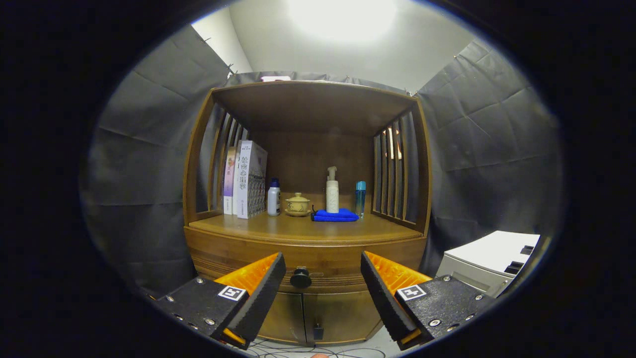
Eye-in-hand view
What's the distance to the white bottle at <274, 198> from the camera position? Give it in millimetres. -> 486 millimetres
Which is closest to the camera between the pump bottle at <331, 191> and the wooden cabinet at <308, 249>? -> the wooden cabinet
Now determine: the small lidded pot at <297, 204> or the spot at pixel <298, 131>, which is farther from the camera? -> the spot at pixel <298, 131>
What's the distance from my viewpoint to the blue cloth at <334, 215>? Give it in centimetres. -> 46.6 centimetres
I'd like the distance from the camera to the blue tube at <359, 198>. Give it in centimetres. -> 54.6 centimetres
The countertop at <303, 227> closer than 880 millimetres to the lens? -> yes
